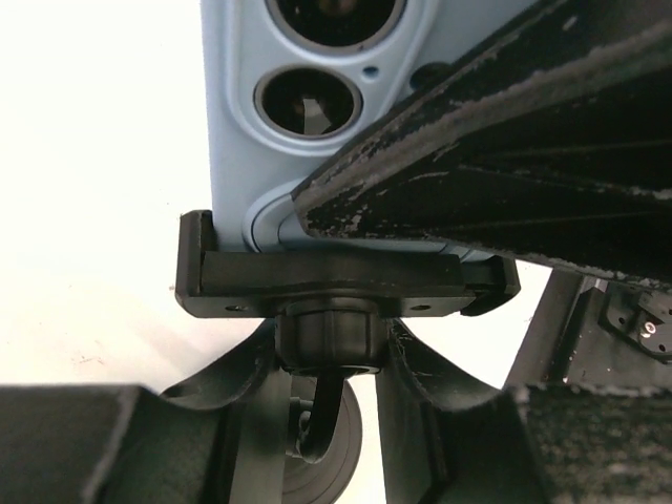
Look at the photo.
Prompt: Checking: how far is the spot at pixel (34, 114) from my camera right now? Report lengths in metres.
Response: 0.334 metres

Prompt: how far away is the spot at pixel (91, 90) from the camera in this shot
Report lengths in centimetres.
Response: 35.5 centimetres

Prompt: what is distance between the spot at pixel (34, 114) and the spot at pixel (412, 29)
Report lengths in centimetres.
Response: 39.4 centimetres

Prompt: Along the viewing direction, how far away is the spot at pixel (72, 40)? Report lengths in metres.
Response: 0.373 metres

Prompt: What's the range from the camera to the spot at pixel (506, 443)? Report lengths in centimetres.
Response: 3.4 centimetres

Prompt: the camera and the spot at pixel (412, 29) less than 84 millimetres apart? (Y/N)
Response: Y

